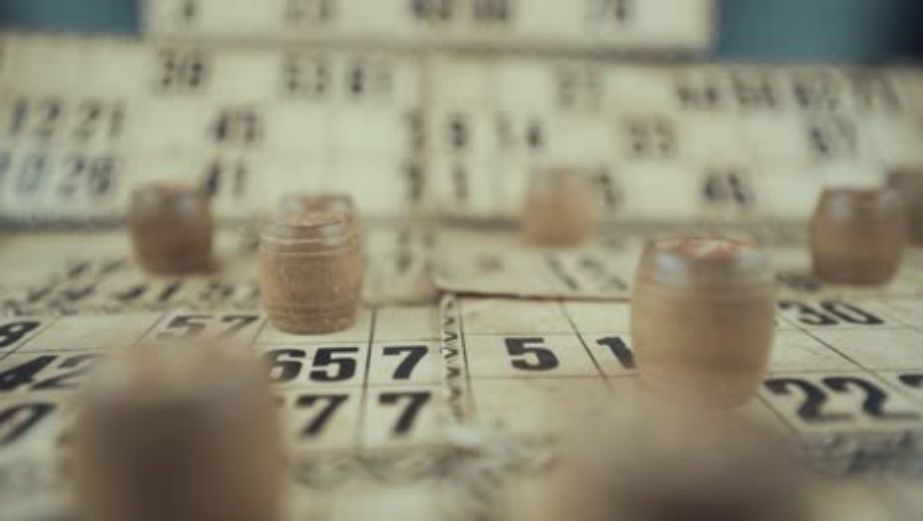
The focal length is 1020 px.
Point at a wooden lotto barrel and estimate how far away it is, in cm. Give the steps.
Pixel: (703, 318)
Opposite edges: (699, 237), (707, 405)
Span in the image = √((707 − 699)² + (405 − 237)²) = 168 px
Real span ≈ 2.7 cm
Distance from the camera = focal length × real span / span in the image = 1020 × 2.7 / 168 = 16.4 cm
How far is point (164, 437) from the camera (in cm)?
12.9
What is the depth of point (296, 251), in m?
0.19
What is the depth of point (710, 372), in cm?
16.5
